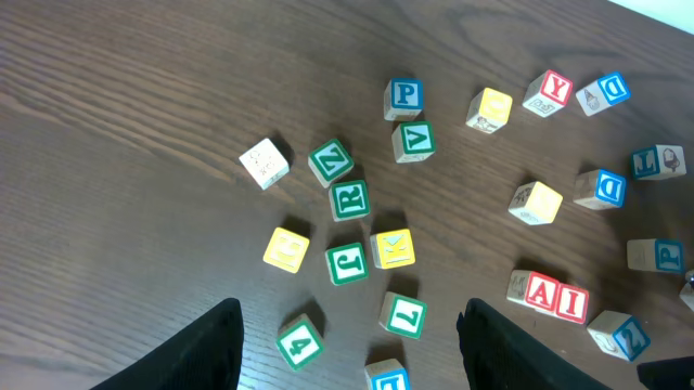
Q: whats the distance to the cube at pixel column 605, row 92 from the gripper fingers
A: Roughly 39.5 cm.
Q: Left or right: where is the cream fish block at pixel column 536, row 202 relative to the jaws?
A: Right.
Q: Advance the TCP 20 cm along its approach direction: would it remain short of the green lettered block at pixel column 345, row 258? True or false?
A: False.
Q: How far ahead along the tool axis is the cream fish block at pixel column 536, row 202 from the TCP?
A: Roughly 21.8 cm.
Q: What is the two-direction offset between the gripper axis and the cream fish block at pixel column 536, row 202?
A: Right by 17.3 cm, down by 7.6 cm.
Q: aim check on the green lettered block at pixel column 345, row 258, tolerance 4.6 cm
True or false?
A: False.
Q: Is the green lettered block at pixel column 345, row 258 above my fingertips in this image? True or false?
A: True.
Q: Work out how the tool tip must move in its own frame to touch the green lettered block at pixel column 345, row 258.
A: Left by 0.3 cm, down by 10.4 cm, forward by 17.0 cm.
